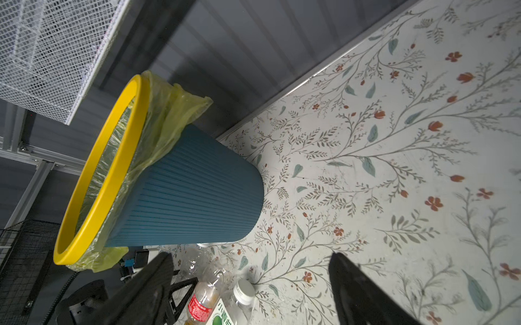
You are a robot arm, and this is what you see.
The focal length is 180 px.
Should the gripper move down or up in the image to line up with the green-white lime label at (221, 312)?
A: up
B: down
B

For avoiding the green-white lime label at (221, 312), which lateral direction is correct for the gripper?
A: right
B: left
A

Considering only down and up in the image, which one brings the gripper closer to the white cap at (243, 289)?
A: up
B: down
B

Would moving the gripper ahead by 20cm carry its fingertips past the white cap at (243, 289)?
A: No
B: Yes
B

